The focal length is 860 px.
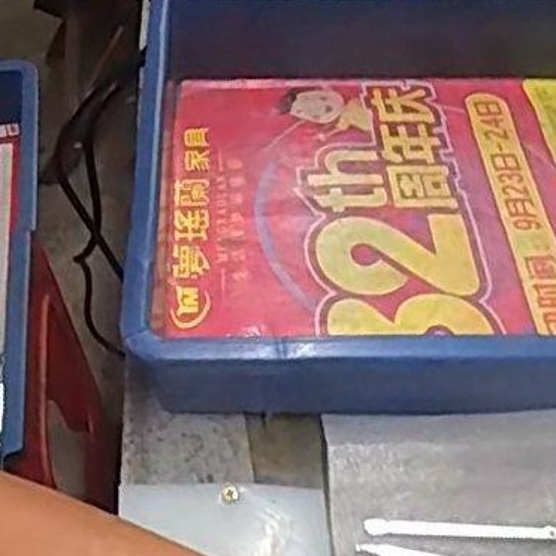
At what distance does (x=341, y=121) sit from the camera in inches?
21.97

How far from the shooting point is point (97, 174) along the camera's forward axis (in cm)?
65.3

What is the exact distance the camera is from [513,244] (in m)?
0.50

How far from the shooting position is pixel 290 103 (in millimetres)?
566

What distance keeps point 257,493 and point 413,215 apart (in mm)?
196

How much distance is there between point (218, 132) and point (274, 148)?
0.04 metres

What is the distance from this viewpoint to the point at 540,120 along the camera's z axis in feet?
1.86

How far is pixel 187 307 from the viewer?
463mm

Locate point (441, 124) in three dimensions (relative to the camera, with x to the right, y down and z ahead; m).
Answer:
(0.105, -0.100, 0.562)

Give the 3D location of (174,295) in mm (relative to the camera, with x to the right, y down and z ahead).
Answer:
(-57, 9, 464)

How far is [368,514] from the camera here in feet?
1.32

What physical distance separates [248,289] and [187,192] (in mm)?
79

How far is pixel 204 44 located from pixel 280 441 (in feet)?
0.88

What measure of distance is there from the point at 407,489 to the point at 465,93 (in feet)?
0.94

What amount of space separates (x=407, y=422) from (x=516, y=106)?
0.25 metres

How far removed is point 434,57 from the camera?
0.58 metres

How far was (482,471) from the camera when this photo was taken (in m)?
0.41

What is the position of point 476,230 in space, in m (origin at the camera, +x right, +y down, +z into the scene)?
(0.113, -0.028, 0.508)
